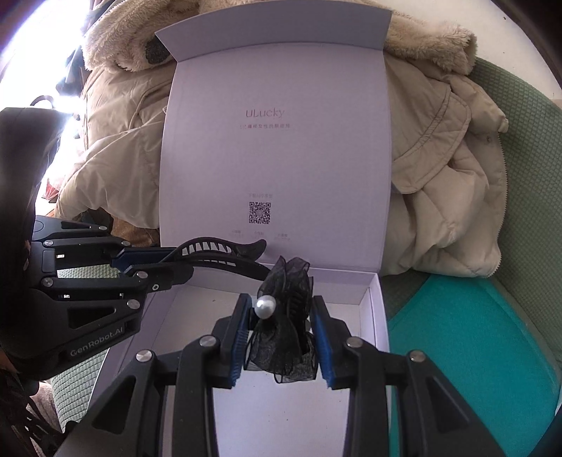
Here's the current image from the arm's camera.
Query: Which of point (238, 281) and point (345, 75) is the camera farther from? Answer in a sentence.
Result: Point (238, 281) is further.
Query: For this image, determine the depth of point (318, 413). Answer in metres. Answer in a sentence.
Result: It's roughly 0.141 meters from the lens.
Query: What is the distance between point (283, 175) and point (318, 413), measured point to point in metres? Tell me briefly.
Result: Approximately 0.208 meters.
Query: Please tell me the depth of point (283, 175) as seen from the camera. Answer in metres. Tell me briefly.
Result: Roughly 0.175 meters from the viewpoint.
Query: Estimate the camera's range to point (361, 365). Answer in metres. Tell me briefly.
Result: Depth: 0.062 meters.
Query: please estimate depth for point (446, 337)
Answer in metres. Tell me briefly.
Result: 0.173 meters from the camera.
Query: Tell me if point (394, 303) is nearer to the camera than 0.1 meters.
Result: no
Query: How far does point (345, 75) sit from point (238, 281) in metres? Answer in a sentence.
Result: It comes to 0.231 meters.
